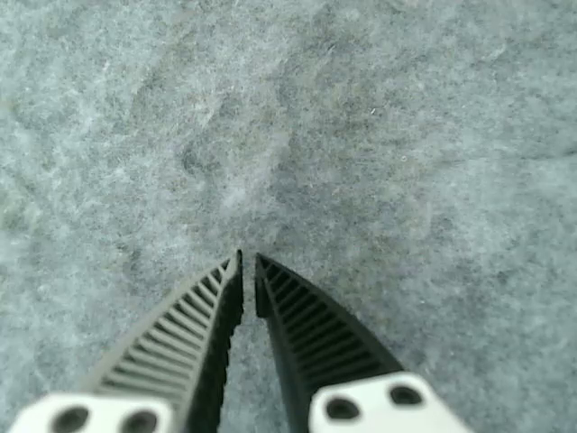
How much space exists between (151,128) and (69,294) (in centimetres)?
6.6

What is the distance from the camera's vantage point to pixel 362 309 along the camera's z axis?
13.8cm

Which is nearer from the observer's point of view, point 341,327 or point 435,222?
point 341,327

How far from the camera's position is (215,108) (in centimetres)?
15.5

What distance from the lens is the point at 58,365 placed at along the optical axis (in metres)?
0.136

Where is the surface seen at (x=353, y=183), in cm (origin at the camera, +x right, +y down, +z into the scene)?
(2.4, -1.3, 14.7)

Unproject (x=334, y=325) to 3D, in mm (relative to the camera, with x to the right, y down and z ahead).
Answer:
(12, 26, 98)

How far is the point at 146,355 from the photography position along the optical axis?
0.088 metres

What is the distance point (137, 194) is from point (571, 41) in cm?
17.7

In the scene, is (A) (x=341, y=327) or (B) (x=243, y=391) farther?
(B) (x=243, y=391)

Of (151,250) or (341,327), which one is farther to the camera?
(151,250)

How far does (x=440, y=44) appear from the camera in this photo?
0.523 feet

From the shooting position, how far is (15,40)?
6.38 inches

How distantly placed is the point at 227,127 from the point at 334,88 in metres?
0.043

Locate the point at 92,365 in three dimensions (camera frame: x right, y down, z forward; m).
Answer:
(-0.065, 0.049, 0.136)

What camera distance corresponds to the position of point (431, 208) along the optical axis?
14.5cm

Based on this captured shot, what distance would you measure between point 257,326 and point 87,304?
0.058 m

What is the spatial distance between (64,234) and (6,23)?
9.4cm

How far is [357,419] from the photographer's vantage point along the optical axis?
6.9 centimetres

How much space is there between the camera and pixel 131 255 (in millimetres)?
143

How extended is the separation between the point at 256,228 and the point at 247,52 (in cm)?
7.0
